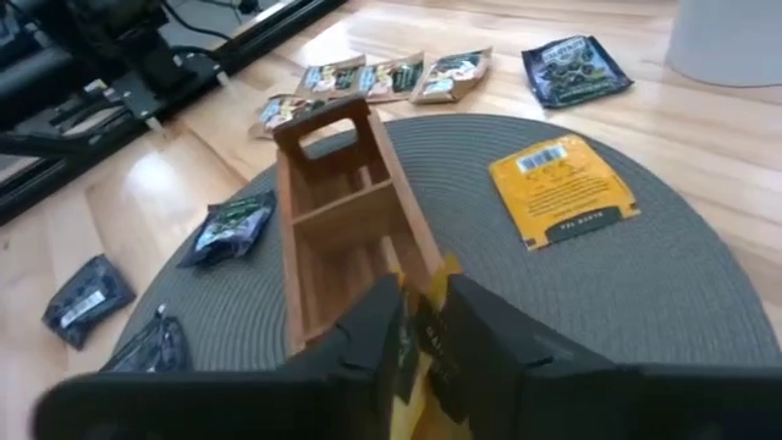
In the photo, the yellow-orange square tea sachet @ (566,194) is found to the right of the gripper.
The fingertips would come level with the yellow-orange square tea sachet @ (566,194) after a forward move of 0.131 metres.
